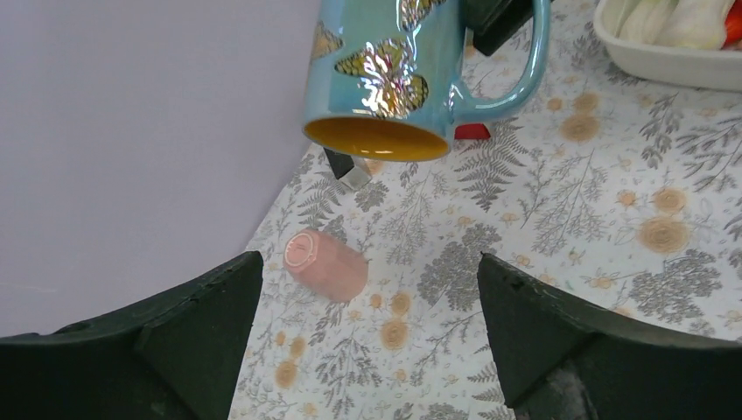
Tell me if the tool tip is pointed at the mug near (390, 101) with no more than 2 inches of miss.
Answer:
Yep.
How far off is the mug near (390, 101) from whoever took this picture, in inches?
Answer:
About 7.0 inches.
